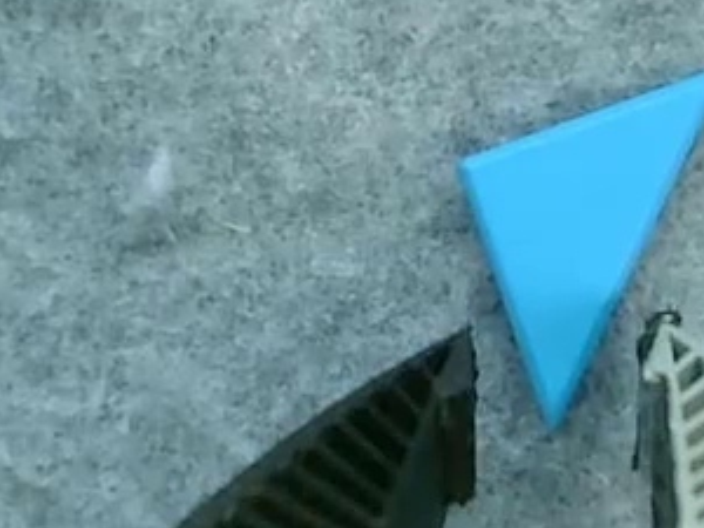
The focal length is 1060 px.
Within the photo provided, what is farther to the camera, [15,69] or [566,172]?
[15,69]

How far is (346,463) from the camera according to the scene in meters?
0.107

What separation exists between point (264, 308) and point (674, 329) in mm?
54

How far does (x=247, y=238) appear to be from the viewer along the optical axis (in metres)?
0.145

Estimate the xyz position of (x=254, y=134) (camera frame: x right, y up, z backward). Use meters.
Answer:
(-0.013, 0.017, -0.145)

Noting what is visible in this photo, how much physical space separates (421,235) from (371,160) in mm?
12

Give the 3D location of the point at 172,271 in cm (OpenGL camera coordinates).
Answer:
(-2.4, -0.1, -14.8)

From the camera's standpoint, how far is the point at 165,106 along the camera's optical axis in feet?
0.488

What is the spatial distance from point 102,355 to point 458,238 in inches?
2.01

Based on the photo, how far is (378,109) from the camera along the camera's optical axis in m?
0.140

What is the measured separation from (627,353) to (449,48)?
46mm

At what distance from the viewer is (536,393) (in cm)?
12.6

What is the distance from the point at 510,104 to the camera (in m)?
0.135

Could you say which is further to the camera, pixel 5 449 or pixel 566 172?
pixel 5 449

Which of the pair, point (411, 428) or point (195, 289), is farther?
point (195, 289)

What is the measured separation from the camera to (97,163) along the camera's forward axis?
15.1cm

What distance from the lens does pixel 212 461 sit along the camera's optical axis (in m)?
0.145

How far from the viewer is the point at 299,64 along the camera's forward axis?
0.144m

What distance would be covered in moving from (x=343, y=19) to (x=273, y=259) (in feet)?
0.109

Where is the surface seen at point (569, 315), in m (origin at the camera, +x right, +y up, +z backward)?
(0.026, -0.006, -0.125)
